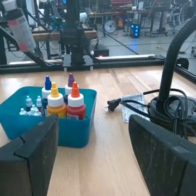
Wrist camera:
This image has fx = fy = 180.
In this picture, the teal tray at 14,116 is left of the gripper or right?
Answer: Left.
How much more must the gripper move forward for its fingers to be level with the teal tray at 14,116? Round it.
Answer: About 0.18 metres.
